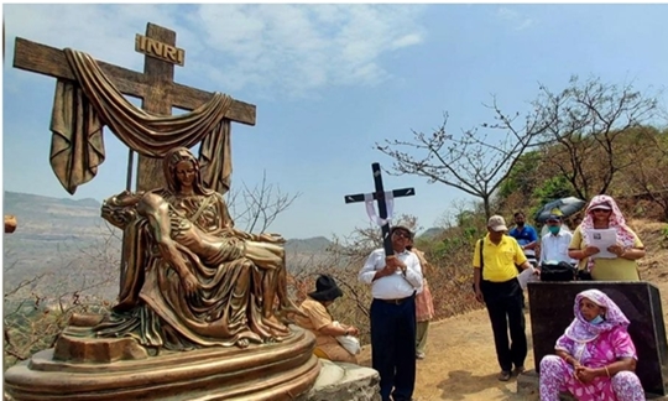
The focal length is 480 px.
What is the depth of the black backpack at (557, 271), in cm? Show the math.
Edges: (540, 271), (575, 271)
True span ≈ 34.7 cm
Span in pixels = 575 - 540 = 35 px
Distance from the camera = focal length × true span / span in pixels = 480 × 34.7 / 35 = 475.9 cm
